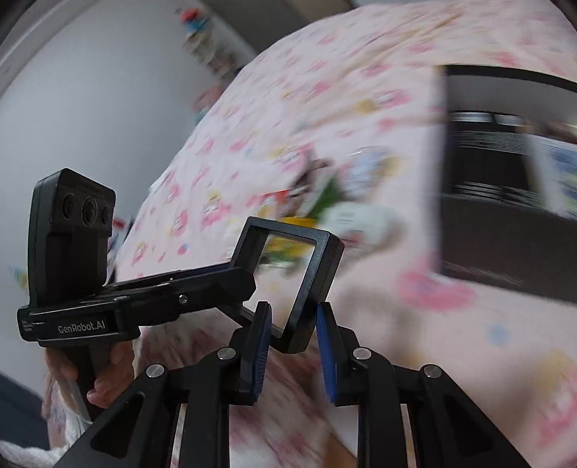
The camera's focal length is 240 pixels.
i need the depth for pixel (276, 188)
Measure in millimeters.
383 millimeters
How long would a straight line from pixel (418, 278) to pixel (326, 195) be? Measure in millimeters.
146 millimeters
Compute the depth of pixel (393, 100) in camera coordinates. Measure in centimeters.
32.7 centimeters
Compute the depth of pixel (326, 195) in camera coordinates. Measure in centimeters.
28.2 centimeters
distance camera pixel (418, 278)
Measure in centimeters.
18.8 centimeters
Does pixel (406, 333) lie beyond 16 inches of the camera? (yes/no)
no
